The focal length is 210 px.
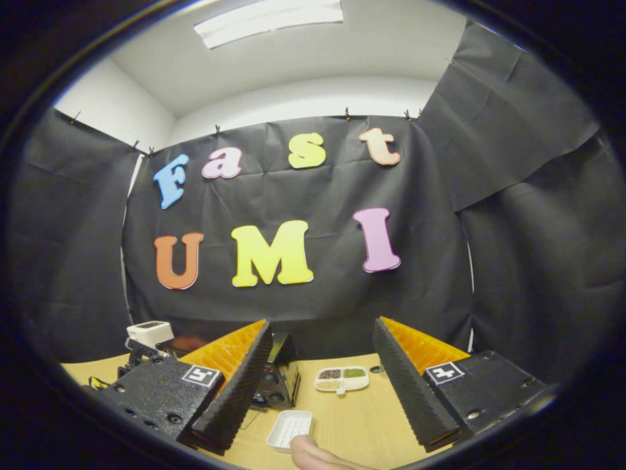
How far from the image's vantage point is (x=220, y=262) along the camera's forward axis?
86.5 centimetres

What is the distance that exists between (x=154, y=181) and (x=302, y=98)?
4.494 feet

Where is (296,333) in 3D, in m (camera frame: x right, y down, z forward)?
(-0.069, 0.447, 0.758)

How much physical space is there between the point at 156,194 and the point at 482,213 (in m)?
1.649

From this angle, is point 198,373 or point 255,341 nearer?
point 198,373

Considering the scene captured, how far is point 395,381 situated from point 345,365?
0.639 m

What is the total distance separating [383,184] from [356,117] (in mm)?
550

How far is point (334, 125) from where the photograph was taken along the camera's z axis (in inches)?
41.12

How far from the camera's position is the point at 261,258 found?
86.6cm

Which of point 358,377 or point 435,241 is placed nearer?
point 358,377

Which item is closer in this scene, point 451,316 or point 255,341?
point 255,341

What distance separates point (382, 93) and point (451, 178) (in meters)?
1.235

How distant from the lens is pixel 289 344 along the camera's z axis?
509 millimetres

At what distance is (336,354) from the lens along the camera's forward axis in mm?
723

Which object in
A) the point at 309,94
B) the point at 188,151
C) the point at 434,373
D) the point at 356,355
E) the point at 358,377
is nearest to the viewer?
the point at 434,373

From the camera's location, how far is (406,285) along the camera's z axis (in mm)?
803

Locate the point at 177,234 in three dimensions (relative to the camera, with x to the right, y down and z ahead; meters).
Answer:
(-0.680, -0.006, 0.905)

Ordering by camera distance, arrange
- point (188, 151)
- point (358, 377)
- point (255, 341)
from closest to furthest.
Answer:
point (255, 341) → point (358, 377) → point (188, 151)

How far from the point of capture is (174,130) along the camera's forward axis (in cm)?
153.3

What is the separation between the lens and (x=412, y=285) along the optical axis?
803mm

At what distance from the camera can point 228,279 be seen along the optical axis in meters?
0.843

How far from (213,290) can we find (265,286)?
24.7 cm

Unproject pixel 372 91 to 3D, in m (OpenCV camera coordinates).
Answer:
(0.513, -1.441, 1.398)
